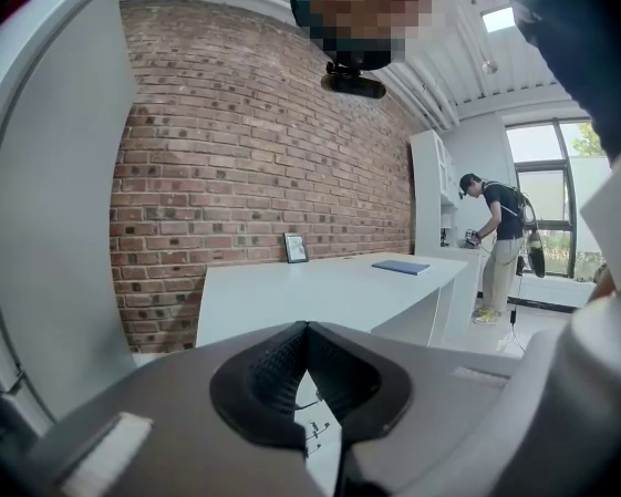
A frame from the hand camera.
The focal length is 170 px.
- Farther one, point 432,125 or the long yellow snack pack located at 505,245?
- long yellow snack pack not found
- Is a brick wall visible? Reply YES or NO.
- YES
